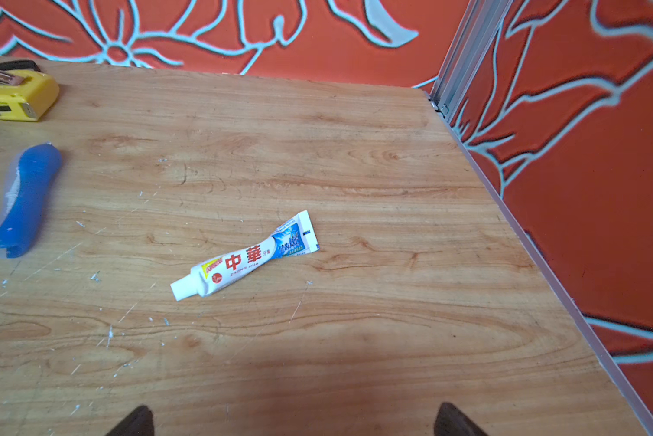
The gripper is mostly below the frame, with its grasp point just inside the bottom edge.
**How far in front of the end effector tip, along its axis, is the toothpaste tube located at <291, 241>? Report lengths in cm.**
12.5 cm

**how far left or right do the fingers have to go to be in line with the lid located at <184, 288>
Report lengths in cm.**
left: 6.9 cm

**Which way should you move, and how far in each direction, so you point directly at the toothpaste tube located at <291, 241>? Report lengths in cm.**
left: 0.4 cm / up: 0.4 cm

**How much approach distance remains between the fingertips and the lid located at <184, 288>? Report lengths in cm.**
8.7 cm

